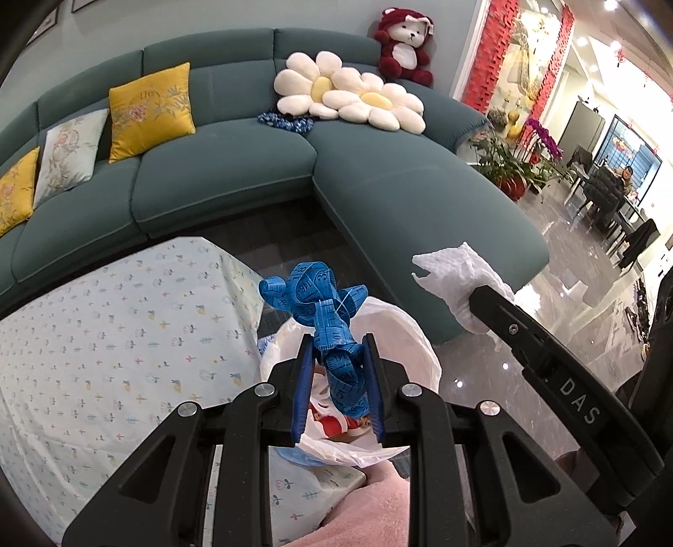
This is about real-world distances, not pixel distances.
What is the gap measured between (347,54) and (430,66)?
1.942ft

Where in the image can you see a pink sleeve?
(370, 513)

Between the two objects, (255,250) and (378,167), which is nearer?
(378,167)

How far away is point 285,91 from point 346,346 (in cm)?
137.5

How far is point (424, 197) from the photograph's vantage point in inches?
28.94

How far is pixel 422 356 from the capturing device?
37.9cm

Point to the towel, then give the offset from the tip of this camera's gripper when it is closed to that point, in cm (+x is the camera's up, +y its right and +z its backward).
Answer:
(459, 278), offset (3.2, 7.0, -0.7)

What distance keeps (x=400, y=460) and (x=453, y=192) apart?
2.840 ft

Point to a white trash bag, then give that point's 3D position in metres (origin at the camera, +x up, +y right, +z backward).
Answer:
(404, 337), at (-0.105, 0.110, -0.408)

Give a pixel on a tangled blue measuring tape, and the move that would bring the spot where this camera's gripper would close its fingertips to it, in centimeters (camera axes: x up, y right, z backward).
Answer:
[324, 312], offset (1.7, -0.6, 0.9)

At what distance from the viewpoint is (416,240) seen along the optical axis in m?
0.631

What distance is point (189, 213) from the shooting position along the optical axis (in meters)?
0.767

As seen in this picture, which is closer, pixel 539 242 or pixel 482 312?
pixel 482 312

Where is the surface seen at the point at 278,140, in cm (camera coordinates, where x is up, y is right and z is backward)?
(51.3, -22.8, -88.9)

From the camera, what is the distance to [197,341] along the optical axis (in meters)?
0.355

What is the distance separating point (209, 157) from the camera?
77.3 cm

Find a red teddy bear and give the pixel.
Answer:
(404, 46)

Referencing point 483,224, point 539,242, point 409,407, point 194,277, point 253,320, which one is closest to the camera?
point 409,407

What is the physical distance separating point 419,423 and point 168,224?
94.4 centimetres

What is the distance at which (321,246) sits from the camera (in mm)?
1131

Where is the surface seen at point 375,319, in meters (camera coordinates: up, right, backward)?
(-0.076, 0.063, -0.422)

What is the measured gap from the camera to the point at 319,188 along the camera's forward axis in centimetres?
89.2
